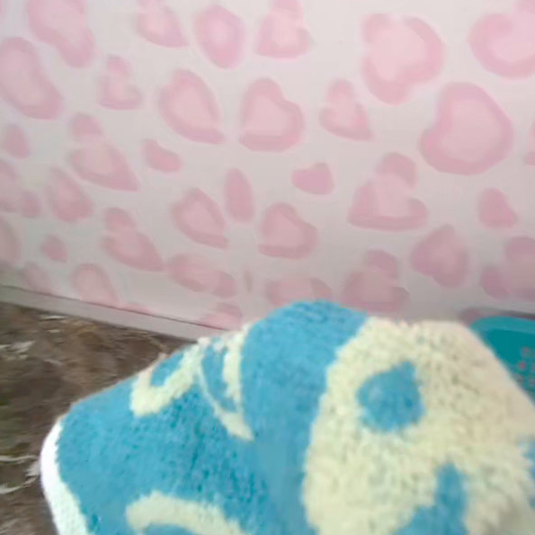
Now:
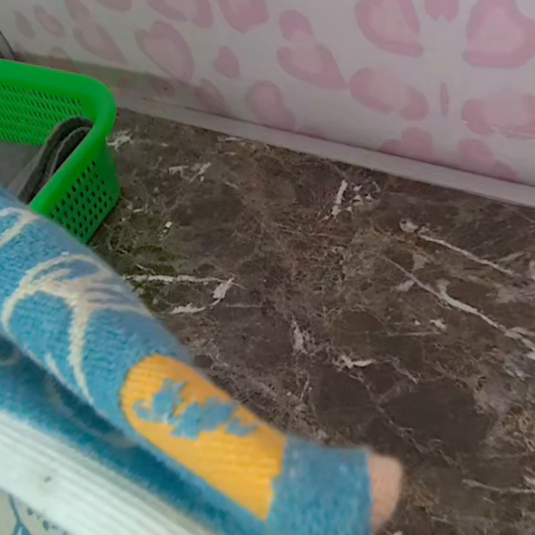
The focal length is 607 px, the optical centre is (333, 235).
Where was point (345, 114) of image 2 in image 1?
[164, 293]
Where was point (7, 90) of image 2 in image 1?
out of view
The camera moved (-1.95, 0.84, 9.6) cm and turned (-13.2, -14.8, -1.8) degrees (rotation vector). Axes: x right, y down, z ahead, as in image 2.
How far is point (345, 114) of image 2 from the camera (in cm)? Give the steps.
Same point in image 1: (164, 293)
Lens distortion: small, but non-square pixels can throw off triangulation
Depth by eye ≈ 58.2 cm
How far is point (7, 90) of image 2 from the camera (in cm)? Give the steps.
Same point in image 1: out of view, so can't triangulate
Depth by eye ≈ 59.8 cm
